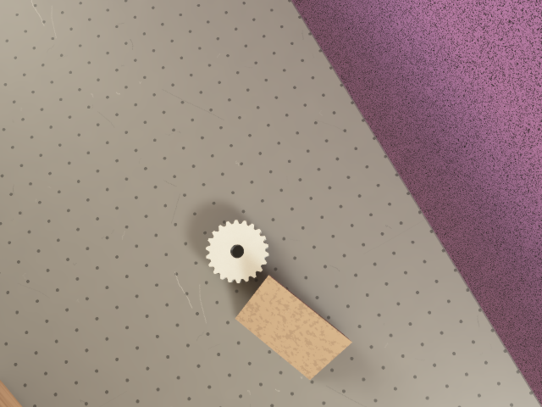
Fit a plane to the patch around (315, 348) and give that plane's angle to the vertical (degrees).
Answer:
49°
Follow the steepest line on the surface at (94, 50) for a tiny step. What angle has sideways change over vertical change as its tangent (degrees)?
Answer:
90°
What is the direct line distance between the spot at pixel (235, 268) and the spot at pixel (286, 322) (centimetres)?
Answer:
6.2 centimetres
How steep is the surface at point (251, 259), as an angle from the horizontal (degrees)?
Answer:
0°
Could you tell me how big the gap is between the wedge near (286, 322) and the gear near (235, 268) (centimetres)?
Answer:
0.7 centimetres
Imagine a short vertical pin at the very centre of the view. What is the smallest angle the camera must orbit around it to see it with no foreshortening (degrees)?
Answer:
82°
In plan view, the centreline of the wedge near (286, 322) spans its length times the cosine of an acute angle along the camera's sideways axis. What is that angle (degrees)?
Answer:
38°
